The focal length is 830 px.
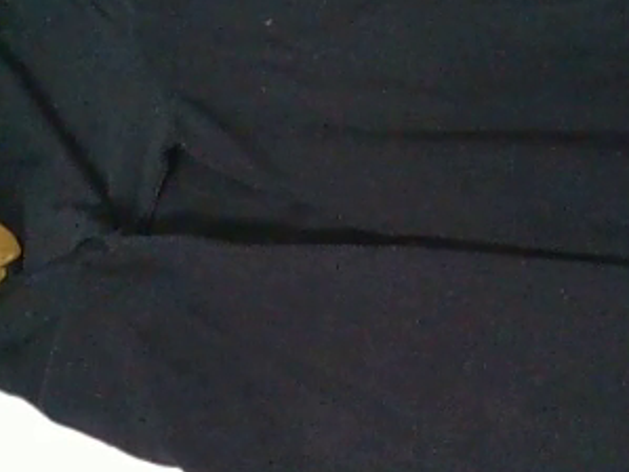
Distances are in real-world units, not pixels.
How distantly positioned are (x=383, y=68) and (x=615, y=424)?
173 millimetres

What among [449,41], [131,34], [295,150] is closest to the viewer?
[449,41]

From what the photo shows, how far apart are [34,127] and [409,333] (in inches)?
11.50

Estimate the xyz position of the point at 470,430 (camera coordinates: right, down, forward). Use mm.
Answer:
(56, 69, 289)

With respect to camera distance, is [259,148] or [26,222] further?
[26,222]

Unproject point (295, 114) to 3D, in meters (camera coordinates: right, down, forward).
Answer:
(-0.008, -0.053, 0.376)

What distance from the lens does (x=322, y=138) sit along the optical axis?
363 millimetres

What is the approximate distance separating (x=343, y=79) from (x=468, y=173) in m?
0.080

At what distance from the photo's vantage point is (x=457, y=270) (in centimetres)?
30.5

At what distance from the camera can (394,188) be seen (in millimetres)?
333

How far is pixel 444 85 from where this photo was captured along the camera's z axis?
330mm

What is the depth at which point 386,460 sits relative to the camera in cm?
30.7

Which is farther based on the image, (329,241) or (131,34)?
(131,34)

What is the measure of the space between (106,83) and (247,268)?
6.45 inches

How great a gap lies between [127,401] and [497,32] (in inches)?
9.44

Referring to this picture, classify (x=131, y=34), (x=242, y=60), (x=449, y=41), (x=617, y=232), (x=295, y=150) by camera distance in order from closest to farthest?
(x=617, y=232)
(x=449, y=41)
(x=295, y=150)
(x=242, y=60)
(x=131, y=34)

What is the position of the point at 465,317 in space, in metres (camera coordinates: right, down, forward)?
(0.055, 0.030, 0.299)

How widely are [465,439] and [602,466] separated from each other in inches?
1.98

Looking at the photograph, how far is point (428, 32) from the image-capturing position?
0.342m

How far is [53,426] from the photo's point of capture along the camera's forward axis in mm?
441

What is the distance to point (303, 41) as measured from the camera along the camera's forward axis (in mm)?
384

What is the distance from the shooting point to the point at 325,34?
376 mm

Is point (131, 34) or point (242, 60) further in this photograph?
point (131, 34)
